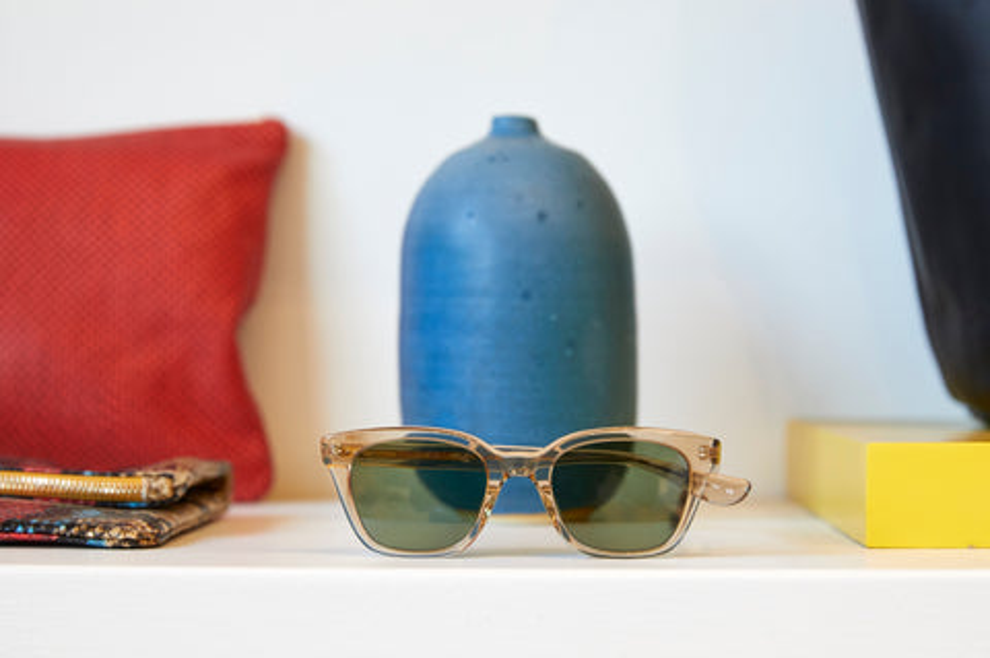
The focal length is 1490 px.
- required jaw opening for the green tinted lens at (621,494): 50 mm
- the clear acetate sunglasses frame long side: 158 mm
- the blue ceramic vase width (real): 92 mm
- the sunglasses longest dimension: 153 mm
